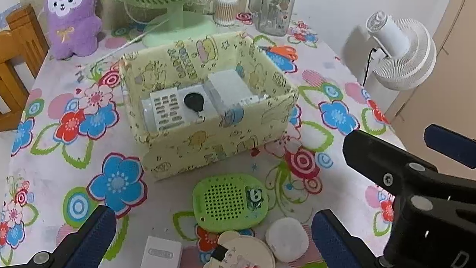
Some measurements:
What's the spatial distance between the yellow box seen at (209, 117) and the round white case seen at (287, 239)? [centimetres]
Between the yellow box seen at (209, 117) and the round white case seen at (287, 239), the distance is 16.2 cm.
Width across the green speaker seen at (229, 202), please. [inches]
Measured across, the green speaker seen at (229, 202) comes to 3.7 in.
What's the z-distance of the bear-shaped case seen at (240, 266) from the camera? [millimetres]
The camera sees the bear-shaped case seen at (240, 266) at a depth of 236 mm.
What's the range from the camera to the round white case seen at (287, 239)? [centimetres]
The camera is separated from the round white case seen at (287, 239) by 24.5 cm.
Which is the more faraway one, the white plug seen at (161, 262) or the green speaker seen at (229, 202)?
Comparing the green speaker seen at (229, 202) and the white plug seen at (161, 262), the more distant object is the green speaker.
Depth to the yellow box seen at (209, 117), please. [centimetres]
The range from the camera to the yellow box seen at (209, 117) is 23.8 cm.
